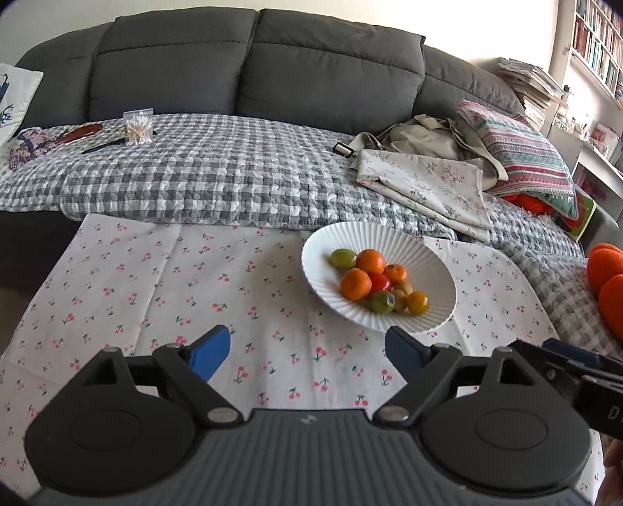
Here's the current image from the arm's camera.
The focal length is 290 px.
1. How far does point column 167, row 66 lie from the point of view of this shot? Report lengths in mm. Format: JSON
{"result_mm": 709}
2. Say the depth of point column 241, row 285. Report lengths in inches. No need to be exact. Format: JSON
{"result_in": 14}
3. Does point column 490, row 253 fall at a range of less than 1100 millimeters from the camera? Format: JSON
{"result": true}
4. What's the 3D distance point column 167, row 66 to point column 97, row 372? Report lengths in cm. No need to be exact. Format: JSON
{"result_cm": 101}
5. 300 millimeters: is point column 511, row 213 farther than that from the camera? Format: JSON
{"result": true}
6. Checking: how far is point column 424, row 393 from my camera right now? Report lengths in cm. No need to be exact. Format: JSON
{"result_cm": 7}
